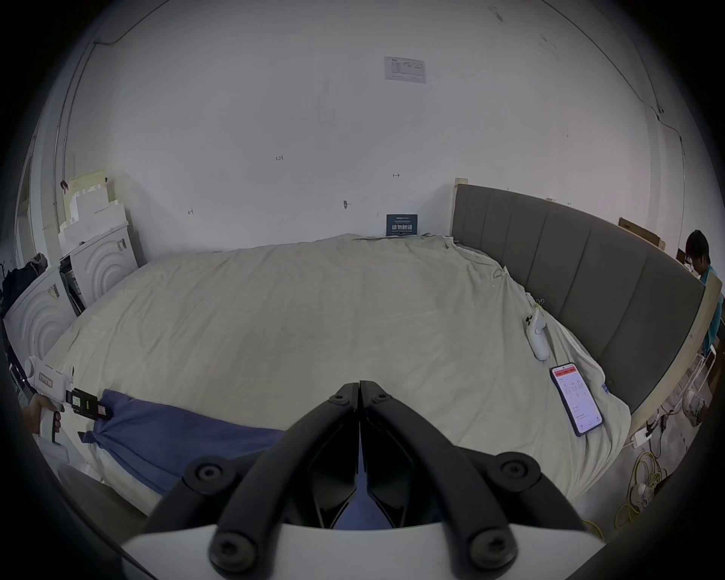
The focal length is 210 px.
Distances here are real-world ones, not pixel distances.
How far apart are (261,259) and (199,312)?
1.328ft

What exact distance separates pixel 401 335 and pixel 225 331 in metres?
0.42

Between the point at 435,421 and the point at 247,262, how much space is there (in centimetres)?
89.9

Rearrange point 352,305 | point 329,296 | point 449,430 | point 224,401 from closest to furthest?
point 449,430
point 224,401
point 352,305
point 329,296

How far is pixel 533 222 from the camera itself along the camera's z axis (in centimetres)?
47.8

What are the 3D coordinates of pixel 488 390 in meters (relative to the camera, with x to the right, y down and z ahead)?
(0.220, 0.176, 0.310)

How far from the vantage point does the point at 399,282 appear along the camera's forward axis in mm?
630

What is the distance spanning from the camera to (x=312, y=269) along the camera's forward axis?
2.448ft

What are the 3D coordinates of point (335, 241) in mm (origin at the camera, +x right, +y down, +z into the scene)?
(-139, -250, 1057)

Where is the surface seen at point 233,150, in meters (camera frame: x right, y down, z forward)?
(-0.705, -0.761, 0.862)

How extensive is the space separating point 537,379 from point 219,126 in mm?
1633

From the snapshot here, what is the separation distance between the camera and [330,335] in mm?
452

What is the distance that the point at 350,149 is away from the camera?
0.94 m

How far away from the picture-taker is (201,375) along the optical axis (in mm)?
336

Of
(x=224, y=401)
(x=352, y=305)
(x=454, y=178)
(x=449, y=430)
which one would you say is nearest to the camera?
(x=449, y=430)

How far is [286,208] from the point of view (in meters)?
1.06

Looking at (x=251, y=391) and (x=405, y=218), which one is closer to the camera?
(x=251, y=391)

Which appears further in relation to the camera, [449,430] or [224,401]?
[224,401]

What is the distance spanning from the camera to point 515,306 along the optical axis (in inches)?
18.87

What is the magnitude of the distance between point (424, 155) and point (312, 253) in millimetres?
784

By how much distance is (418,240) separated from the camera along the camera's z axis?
100.8 cm

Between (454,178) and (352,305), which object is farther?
(454,178)

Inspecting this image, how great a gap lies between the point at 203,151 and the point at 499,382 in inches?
62.61
